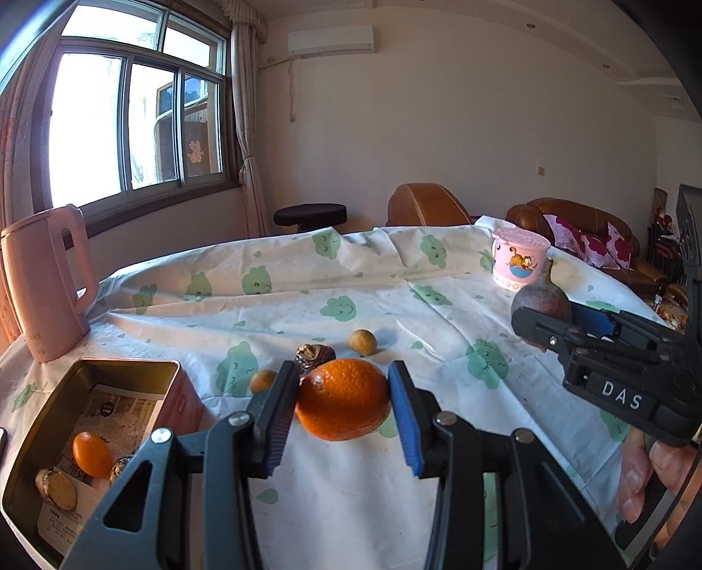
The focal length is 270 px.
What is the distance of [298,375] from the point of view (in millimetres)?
113

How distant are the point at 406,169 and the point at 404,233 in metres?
2.109

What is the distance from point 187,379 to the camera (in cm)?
17.6

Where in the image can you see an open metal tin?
(53,416)

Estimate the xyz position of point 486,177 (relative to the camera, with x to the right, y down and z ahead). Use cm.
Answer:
(136.1, -116.7, 210.4)

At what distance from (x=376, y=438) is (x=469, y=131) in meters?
2.670

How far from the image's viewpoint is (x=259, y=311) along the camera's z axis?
13.03 inches

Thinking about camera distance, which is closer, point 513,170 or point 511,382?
point 511,382

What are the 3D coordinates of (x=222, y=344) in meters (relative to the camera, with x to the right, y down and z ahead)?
(-0.130, 0.047, 0.264)

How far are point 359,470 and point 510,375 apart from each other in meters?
0.161

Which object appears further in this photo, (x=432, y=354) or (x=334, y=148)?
(x=334, y=148)

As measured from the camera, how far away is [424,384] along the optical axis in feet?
0.706

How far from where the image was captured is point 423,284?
0.385m

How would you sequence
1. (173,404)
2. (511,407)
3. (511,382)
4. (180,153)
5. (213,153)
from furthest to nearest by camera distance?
(213,153)
(180,153)
(511,382)
(511,407)
(173,404)

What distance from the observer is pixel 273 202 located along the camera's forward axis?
242.3 cm

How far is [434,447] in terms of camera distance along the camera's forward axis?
0.067m

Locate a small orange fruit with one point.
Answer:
(91, 453)

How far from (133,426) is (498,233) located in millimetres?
524

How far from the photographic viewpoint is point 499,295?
35.2cm
